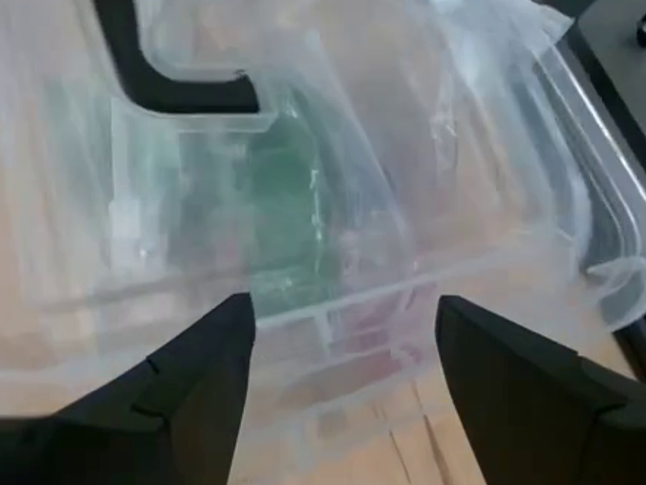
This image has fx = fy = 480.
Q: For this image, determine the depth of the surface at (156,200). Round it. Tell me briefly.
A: 28 centimetres or so.
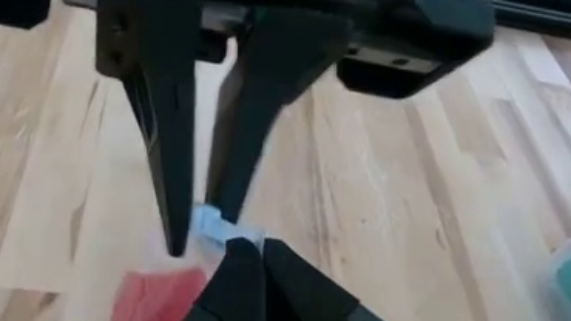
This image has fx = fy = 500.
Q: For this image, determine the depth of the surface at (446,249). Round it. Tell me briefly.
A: 38 centimetres or so.
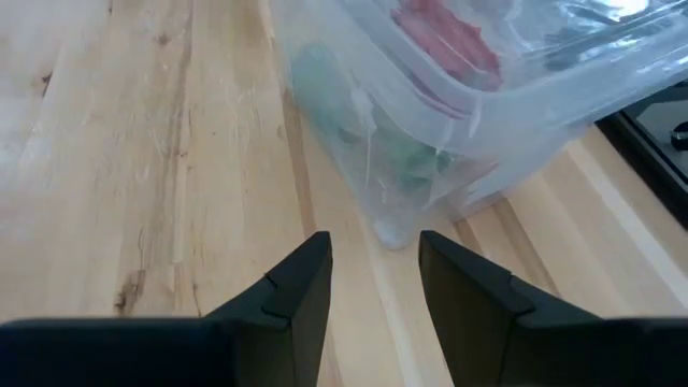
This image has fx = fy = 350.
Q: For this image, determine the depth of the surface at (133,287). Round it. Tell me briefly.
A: 23 centimetres or so.
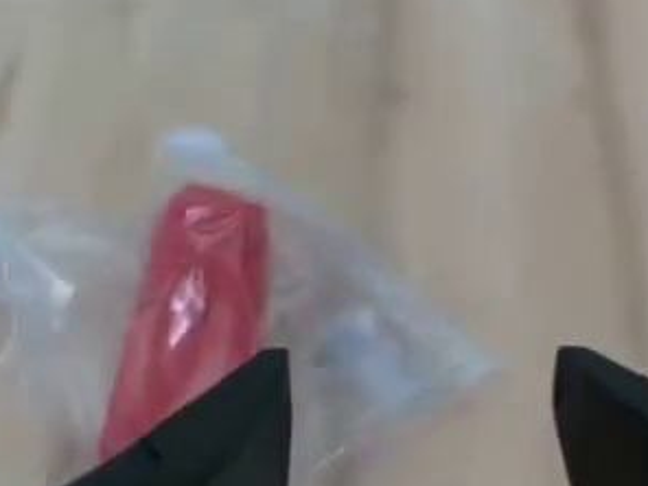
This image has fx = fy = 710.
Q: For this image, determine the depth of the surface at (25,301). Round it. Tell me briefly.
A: 27 centimetres or so.
